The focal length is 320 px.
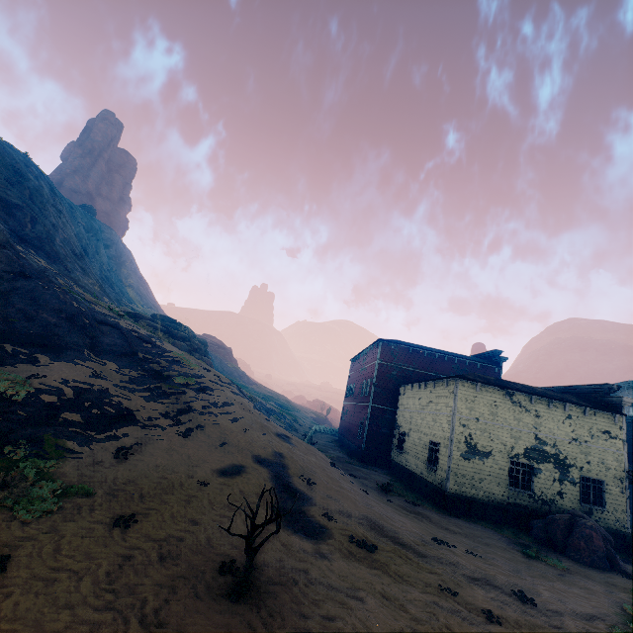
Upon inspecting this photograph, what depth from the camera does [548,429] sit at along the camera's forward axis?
17953 mm

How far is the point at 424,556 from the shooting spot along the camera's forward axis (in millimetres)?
9977

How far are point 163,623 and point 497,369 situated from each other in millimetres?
32348

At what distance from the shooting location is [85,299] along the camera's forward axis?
2127 cm

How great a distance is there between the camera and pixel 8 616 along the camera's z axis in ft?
14.8

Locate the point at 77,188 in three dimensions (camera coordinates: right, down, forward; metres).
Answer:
(-53.54, -28.71, 70.94)

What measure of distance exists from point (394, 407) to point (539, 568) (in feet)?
57.3

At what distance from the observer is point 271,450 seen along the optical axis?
49.9 feet

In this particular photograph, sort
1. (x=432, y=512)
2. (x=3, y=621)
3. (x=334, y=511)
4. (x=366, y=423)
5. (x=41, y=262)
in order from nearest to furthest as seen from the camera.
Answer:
(x=3, y=621), (x=334, y=511), (x=432, y=512), (x=41, y=262), (x=366, y=423)

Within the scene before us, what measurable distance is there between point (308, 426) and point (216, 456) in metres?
39.0

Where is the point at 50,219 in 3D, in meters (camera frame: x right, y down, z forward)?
(-26.61, -9.76, 31.72)

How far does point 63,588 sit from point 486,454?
1840 cm

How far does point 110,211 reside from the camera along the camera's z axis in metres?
78.4

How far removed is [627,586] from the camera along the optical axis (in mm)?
11750

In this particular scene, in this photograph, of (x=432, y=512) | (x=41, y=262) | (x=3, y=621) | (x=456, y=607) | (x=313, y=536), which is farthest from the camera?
(x=41, y=262)

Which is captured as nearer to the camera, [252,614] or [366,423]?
[252,614]

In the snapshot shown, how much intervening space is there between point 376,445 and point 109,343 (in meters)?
22.1

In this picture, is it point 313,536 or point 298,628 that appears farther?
point 313,536

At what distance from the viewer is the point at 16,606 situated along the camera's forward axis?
4.73 m

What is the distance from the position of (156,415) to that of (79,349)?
5.88 metres

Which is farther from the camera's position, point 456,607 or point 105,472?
point 105,472

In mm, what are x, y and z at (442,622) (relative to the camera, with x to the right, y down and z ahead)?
(2679, 6502, 6723)

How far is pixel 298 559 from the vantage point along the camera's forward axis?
801 cm
